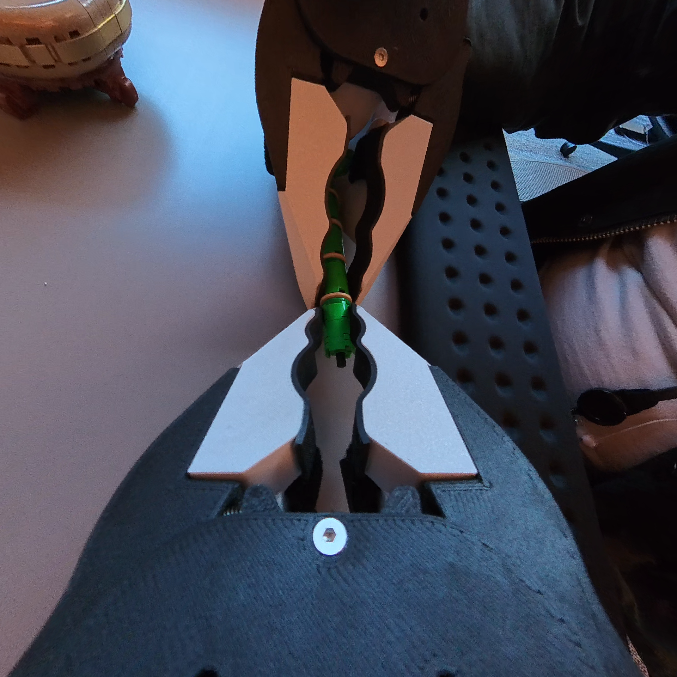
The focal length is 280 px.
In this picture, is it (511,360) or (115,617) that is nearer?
(115,617)

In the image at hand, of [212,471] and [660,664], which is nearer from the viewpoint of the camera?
[212,471]

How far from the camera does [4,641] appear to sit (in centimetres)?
10.1

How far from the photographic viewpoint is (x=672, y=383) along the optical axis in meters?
0.212

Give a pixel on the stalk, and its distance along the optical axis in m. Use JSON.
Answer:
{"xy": [337, 329], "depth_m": 0.142}

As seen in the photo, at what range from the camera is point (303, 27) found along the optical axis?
0.349 feet

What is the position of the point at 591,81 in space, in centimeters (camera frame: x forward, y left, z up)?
(23.7, -21.1, 21.5)

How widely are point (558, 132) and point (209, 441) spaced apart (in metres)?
0.403

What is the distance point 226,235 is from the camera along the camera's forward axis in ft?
0.574

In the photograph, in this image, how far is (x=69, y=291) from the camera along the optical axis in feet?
0.476

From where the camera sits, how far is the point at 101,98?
0.189 metres

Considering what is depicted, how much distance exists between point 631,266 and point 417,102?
249 mm

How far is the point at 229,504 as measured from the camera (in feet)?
0.198

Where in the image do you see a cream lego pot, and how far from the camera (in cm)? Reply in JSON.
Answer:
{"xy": [55, 47], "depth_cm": 14.1}

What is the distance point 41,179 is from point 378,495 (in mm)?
254

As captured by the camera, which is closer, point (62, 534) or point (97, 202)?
point (62, 534)

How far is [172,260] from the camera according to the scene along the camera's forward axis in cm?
16.2

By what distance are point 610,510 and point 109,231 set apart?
0.435 metres

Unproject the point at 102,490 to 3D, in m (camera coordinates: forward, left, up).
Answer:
(0.122, 0.101, -0.065)
